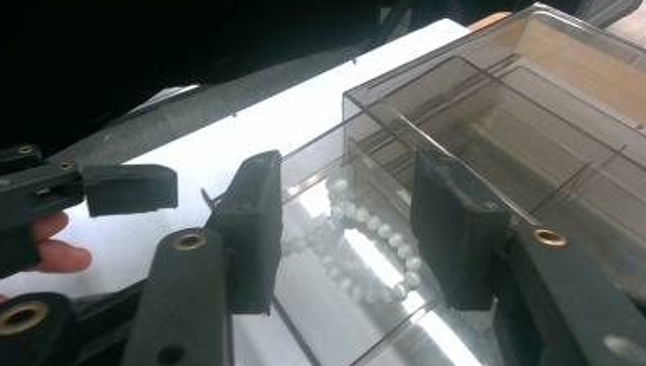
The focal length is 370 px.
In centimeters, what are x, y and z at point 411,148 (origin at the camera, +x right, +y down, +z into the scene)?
(3.3, -1.3, 13.7)

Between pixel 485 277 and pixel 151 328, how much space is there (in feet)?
0.215

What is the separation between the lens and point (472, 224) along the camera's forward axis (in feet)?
0.244

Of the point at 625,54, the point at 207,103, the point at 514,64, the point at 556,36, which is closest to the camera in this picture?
the point at 625,54

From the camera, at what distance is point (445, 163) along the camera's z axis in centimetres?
9.4

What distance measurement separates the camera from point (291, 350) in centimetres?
19.4

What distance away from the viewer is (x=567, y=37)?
191 mm

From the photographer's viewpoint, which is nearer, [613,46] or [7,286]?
[613,46]

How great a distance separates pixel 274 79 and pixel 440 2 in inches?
28.50

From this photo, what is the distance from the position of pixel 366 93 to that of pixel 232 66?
1236 millimetres

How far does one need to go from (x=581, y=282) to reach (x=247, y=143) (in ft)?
0.840

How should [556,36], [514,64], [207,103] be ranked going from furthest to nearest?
[207,103] > [514,64] > [556,36]

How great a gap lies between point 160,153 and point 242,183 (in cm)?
22.5

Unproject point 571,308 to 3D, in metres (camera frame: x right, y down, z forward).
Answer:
(0.037, 0.018, 0.053)

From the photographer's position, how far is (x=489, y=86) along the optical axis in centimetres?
16.3

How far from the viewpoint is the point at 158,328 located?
0.164ft

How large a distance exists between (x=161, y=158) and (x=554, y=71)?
0.882 feet

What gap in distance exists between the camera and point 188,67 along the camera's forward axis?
1203mm

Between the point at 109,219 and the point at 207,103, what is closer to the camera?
the point at 109,219

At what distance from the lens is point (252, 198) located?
7.9cm

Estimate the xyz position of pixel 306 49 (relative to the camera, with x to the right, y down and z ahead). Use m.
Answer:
(-0.064, -0.507, 1.385)

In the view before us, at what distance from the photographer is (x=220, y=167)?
0.275 meters
